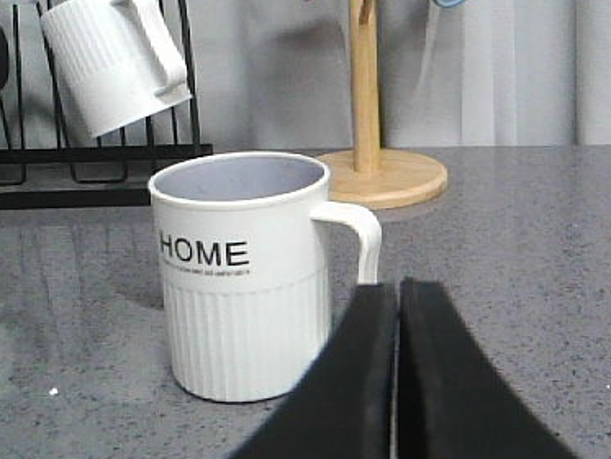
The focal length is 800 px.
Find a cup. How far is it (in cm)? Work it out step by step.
Pixel: (241, 215)
Edge pixels: (163, 286), (377, 260)
Size in the image = √((377 - 163)² + (286 - 260)²) = 216 px
Real size ≈ 9.8 cm
Depth = focal length · real size / size in the image = 800 · 9.8 / 216 = 36.3 cm
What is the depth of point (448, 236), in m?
0.557
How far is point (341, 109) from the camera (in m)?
0.791
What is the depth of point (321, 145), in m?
0.805
